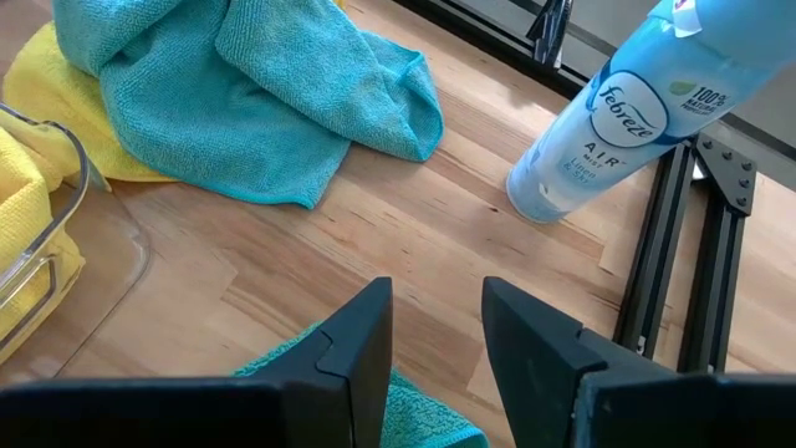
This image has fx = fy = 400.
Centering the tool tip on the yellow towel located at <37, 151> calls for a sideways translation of twenty-two centimetres left.
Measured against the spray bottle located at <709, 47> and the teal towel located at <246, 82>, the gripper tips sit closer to the spray bottle.
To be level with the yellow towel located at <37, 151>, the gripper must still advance thirteen centimetres.
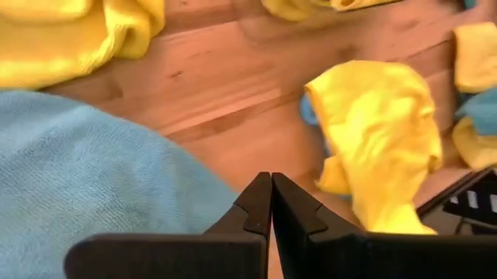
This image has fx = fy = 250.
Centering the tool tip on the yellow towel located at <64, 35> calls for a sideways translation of sixteen centimetres left.
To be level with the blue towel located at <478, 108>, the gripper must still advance twenty-six centimetres.
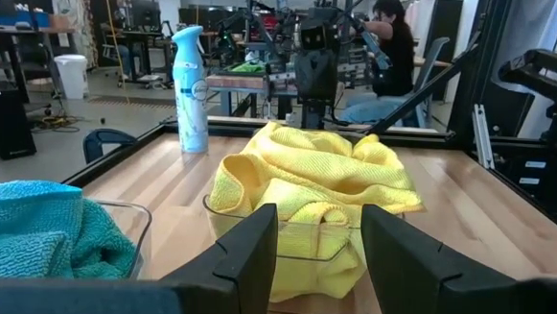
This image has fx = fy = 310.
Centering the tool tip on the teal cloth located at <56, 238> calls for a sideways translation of fourteen centimetres left.
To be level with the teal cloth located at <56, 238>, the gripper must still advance four centimetres.
